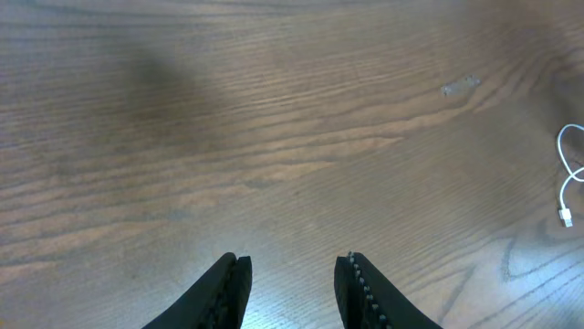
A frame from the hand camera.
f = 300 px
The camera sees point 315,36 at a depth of 36.6cm.
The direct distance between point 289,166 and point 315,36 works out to 17.1cm.
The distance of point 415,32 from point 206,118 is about 32.6cm.
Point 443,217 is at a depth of 36.9cm.
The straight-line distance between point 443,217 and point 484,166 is 10.9cm.
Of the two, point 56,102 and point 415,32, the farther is point 415,32.
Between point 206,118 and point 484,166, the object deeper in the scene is point 484,166.
